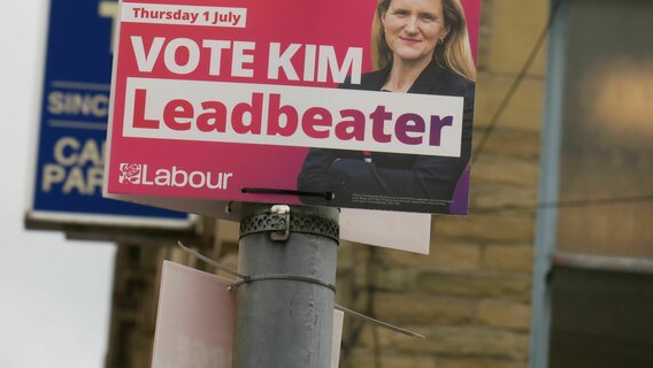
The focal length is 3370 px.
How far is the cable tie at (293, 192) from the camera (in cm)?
977.3
